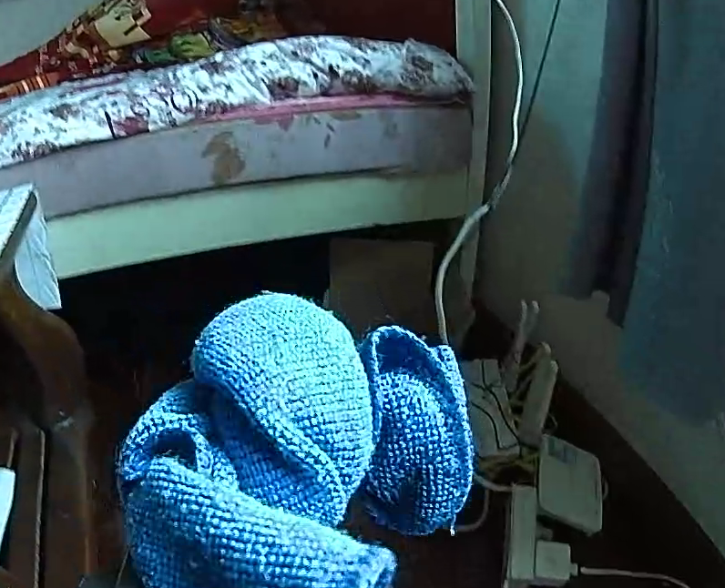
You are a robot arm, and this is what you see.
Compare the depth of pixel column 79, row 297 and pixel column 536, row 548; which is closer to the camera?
pixel column 536, row 548

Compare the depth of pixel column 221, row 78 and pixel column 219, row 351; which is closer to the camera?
pixel column 219, row 351

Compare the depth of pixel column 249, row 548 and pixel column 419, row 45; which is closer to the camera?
pixel column 249, row 548

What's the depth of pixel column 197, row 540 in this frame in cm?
7.1

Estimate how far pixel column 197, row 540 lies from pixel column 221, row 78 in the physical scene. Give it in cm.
79.8

